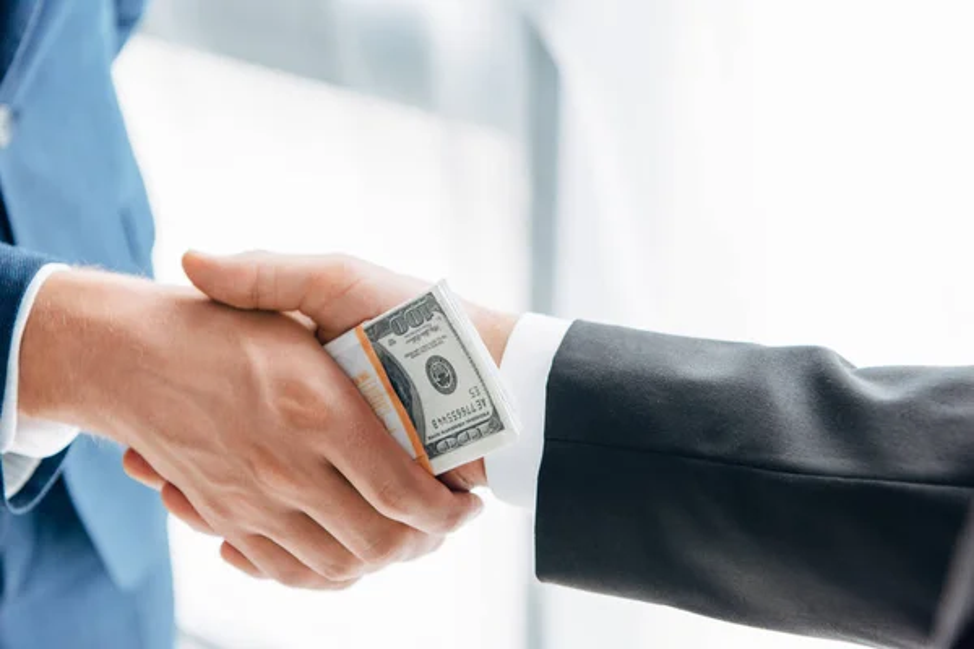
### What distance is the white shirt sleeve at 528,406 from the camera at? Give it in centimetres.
About 63.4 cm from the camera.

